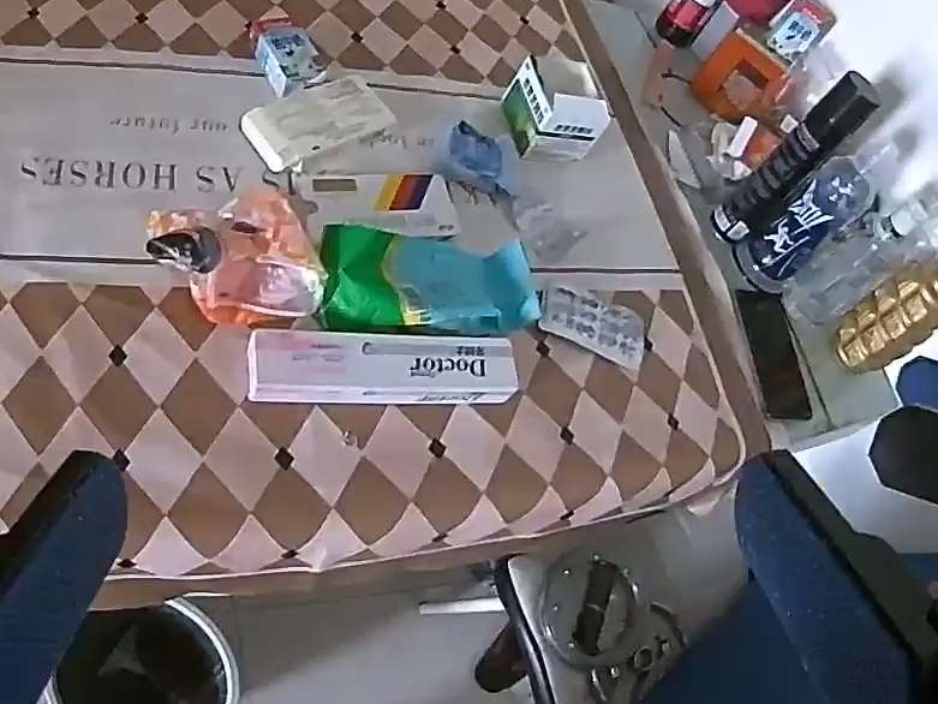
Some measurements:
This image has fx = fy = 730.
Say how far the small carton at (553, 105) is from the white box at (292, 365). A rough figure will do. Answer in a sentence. The 3D distance between the small carton at (553, 105) and the white box at (292, 365) comes to 38 cm.
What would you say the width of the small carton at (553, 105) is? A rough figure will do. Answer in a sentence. The physical width of the small carton at (553, 105) comes out to 12 cm.
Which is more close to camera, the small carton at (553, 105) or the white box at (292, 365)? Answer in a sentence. Weighing the small carton at (553, 105) against the white box at (292, 365) for camera distance, the nearer is the white box.
